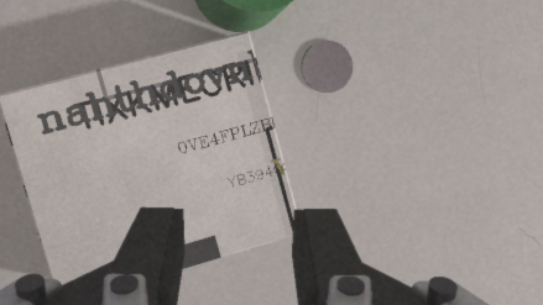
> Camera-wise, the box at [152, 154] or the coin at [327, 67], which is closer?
The box
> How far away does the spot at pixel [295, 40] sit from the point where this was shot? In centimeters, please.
22.1 cm
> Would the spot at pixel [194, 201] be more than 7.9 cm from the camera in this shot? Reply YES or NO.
YES
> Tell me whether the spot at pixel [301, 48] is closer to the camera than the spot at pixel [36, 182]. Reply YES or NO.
NO
